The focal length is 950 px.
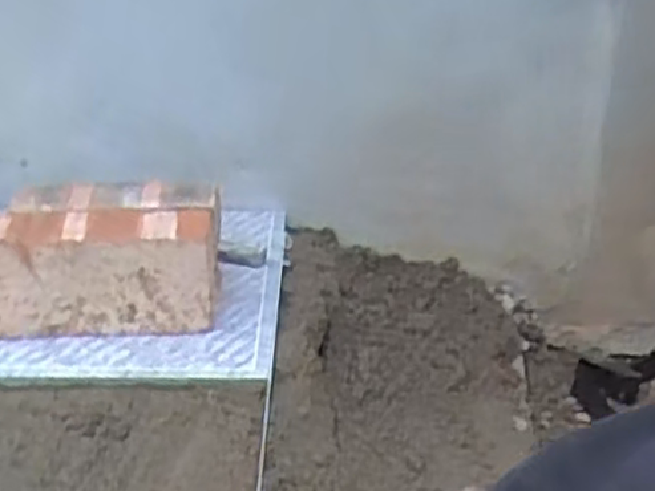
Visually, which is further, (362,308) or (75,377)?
(362,308)

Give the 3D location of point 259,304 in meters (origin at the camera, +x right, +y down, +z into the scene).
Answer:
(-0.067, 0.058, 0.944)

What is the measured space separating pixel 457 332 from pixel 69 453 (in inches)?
17.32

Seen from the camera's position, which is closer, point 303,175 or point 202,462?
point 202,462

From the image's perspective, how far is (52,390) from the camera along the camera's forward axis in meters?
0.863

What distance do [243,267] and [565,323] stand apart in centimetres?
42.0

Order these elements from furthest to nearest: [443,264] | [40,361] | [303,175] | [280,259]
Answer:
[303,175] → [443,264] → [280,259] → [40,361]

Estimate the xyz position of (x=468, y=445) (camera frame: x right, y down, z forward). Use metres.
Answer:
(0.140, 0.199, 0.952)

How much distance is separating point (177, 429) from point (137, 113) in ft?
1.343

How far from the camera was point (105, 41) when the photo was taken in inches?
37.36

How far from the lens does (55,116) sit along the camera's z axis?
1083mm

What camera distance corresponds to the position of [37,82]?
1.030m

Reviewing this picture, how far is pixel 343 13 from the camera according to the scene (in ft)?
3.052

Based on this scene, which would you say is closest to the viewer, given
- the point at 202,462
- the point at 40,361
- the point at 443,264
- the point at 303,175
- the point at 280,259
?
the point at 202,462

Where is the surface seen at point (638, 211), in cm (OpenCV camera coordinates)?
(35.6, -3.9, 108.6)

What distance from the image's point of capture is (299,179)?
1.417 m

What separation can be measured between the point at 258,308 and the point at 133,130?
303 millimetres

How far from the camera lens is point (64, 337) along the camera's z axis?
0.903m

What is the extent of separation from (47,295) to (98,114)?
0.282m

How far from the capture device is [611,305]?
1152 mm

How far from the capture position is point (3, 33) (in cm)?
96.4

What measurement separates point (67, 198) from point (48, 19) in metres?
0.184

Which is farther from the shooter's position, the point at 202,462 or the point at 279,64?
the point at 279,64
